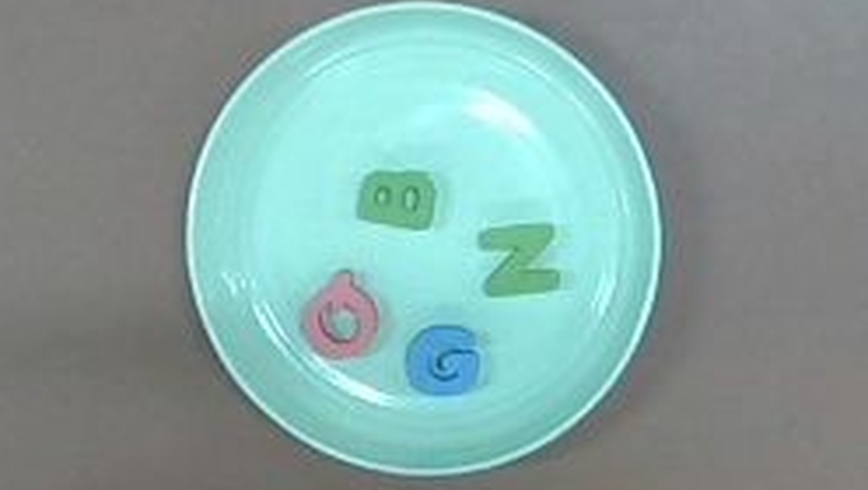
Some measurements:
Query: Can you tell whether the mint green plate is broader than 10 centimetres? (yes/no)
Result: yes
